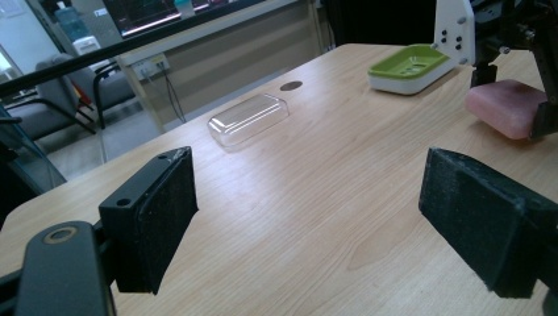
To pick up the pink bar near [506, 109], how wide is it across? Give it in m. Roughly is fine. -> Approximately 0.07 m.
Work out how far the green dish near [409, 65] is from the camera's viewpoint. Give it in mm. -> It's roughly 506 mm from the lens.
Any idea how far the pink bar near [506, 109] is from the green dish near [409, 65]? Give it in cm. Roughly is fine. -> ~27 cm
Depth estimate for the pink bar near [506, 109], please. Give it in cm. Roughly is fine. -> It's roughly 27 cm from the lens.
